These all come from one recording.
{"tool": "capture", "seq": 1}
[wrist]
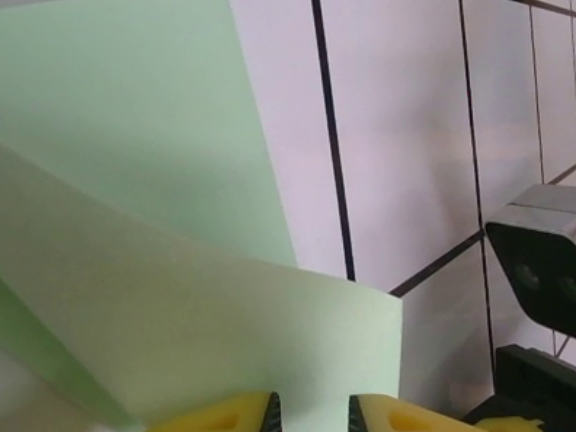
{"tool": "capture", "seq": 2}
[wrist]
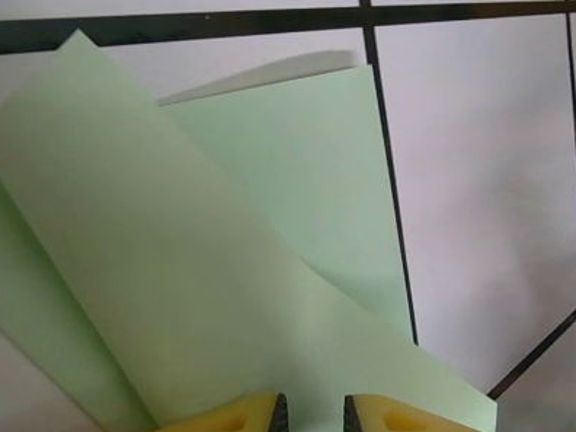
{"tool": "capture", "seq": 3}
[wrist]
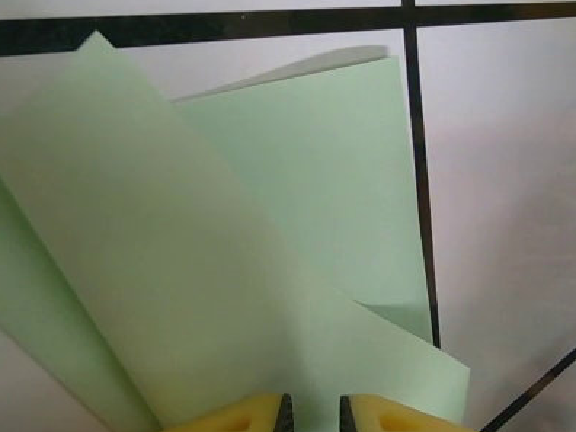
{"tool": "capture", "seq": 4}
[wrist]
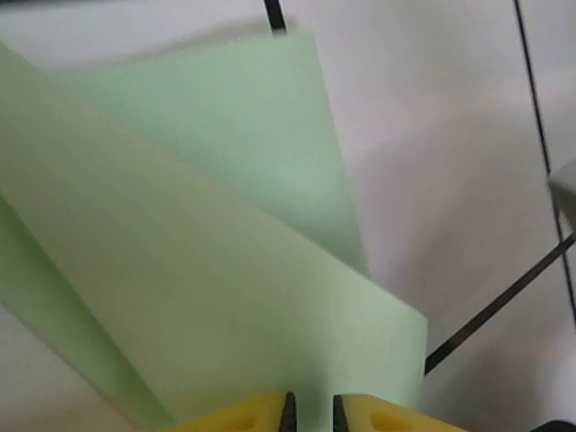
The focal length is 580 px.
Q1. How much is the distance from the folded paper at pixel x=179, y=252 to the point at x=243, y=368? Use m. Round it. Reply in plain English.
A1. I get 0.02 metres.

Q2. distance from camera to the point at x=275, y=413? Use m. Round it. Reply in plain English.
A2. 0.08 metres or so.

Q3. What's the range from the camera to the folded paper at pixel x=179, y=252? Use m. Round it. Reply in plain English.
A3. About 0.09 metres.

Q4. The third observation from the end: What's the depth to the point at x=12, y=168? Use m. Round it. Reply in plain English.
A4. Looks like 0.07 metres.

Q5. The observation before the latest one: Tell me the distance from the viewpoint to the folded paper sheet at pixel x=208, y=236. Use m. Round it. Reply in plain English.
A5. Depth: 0.08 metres.

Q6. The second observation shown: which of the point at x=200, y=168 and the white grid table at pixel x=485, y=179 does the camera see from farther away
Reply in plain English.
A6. That would be the white grid table at pixel x=485, y=179.

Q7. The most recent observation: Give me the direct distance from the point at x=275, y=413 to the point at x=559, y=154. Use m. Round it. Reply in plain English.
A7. About 0.16 metres, straight-line.

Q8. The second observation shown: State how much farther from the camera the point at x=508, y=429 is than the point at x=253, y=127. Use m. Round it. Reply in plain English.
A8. Something like 0.06 metres.

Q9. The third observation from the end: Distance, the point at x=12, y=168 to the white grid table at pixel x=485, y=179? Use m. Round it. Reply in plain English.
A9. Just about 0.11 metres.

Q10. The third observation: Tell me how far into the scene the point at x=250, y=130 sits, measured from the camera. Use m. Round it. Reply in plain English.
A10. The camera is 0.09 metres from the point at x=250, y=130.

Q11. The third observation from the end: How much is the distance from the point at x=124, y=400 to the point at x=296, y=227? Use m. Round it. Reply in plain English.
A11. They're about 0.04 metres apart.

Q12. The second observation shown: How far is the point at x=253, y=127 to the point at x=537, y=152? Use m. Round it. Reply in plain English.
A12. Looks like 0.11 metres.

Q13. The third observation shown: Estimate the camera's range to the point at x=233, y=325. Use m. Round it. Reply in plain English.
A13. It's about 0.09 metres away.

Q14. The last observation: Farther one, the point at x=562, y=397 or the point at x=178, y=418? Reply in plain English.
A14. It would be the point at x=562, y=397.

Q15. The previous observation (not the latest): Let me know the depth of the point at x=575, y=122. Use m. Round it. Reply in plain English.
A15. About 0.16 metres.

